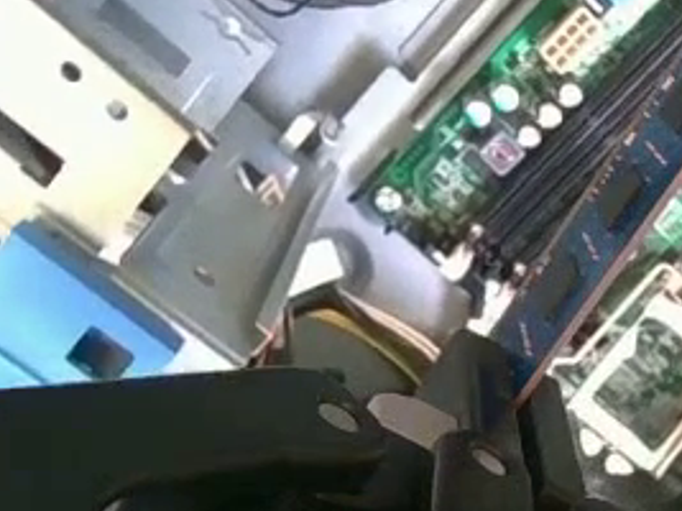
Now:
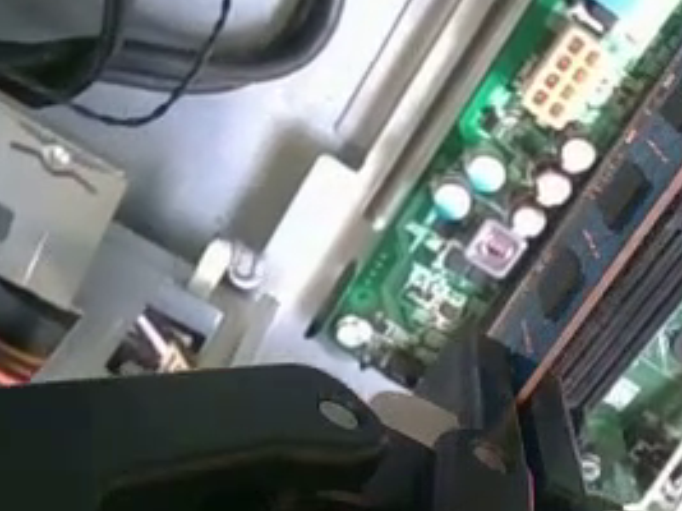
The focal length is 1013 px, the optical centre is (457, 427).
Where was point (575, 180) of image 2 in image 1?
[565, 112]
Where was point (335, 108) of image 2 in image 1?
[402, 35]
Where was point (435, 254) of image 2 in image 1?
[457, 152]
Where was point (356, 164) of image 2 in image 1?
[411, 77]
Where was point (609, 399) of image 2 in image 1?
hidden
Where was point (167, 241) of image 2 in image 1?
[264, 111]
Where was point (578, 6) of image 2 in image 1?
out of view
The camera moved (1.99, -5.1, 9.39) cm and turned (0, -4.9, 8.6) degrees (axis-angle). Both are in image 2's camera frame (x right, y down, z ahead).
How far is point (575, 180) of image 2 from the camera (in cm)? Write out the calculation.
In image 1: (565, 112)
Lens distortion: small
With the camera's turn undone = (565, 112) rotated by (0, 4.9, -8.6) degrees = (604, 89)
Disparity in y = 89 − 180 = -91 px
Pixels from centre = 89 − 427 = -338 px
Depth = (focal length × move down − pixels from centre × move ahead) / disparity = (1013 × (-5.1) − (-338) × 9.39) / (-91) = (-5166.3 − (-3173.82)) / (-91) = -1992.48 / (-91) = 21.9 cm
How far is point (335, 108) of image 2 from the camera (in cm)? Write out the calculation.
In image 1: (402, 35)
Lens distortion: small
With the camera's turn undone = (402, 35) rotated by (0, 4.9, -8.6) degrees = (431, 42)
Disparity in x = 431 − 335 = 96 px
Pixels from centre = 431 − 457 = -26 px
Depth = (focal length × move right − pixels from centre × move ahead) / disparity = (1013 × 1.99 − (-26) × 9.39) / 96 = (2015.87 − (-244.14)) / 96 = 2260.01 / 96 = 23.5 cm
